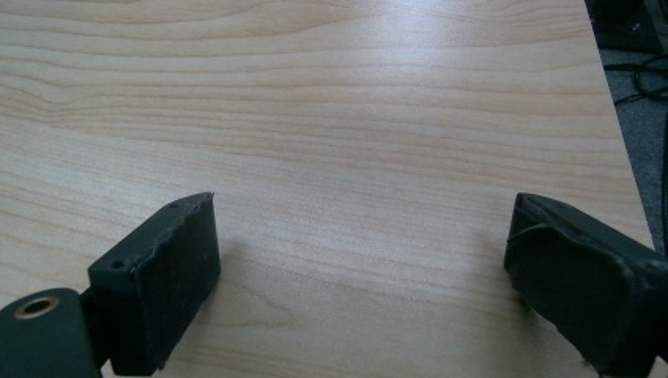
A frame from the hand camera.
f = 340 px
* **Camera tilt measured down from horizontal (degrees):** 62
